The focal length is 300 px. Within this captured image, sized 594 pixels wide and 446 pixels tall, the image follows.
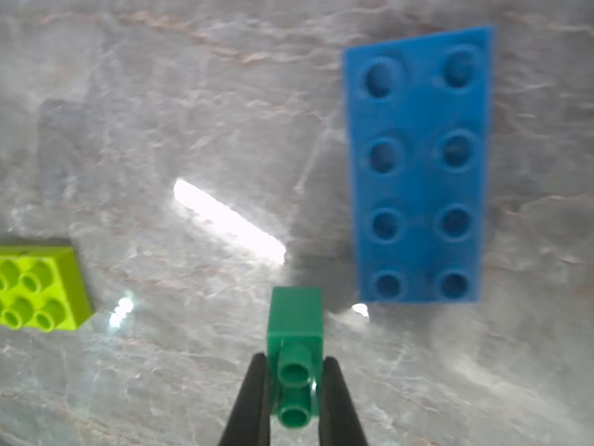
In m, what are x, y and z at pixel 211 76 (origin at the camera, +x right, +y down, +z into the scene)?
(-0.027, -0.043, 0.093)

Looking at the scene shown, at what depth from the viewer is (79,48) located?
0.097 metres

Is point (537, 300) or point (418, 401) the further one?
point (418, 401)

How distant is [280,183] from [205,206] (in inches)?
1.15

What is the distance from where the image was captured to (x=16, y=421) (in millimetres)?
175

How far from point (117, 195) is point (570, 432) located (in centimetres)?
18.4

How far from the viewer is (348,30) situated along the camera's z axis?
0.271 ft

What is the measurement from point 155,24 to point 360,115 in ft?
0.230

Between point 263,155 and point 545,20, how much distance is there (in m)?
0.083

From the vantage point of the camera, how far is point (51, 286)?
0.396ft

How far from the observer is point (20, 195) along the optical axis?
0.398ft

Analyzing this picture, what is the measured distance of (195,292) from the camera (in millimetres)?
123

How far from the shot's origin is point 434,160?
74 millimetres

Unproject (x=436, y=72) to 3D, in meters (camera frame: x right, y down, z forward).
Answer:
(0.032, -0.032, 0.067)

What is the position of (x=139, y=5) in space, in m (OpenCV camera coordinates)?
(-0.049, -0.063, 0.089)

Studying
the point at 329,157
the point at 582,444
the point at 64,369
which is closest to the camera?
the point at 329,157

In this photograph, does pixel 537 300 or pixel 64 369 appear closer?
pixel 537 300

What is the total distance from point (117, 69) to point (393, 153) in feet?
0.301

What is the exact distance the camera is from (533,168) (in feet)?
0.287

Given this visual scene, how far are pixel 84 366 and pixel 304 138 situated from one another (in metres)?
0.148

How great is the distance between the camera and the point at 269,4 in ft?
0.274

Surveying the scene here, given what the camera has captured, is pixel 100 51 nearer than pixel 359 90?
No

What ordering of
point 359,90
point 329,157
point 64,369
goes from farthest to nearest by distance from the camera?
point 64,369 > point 329,157 > point 359,90
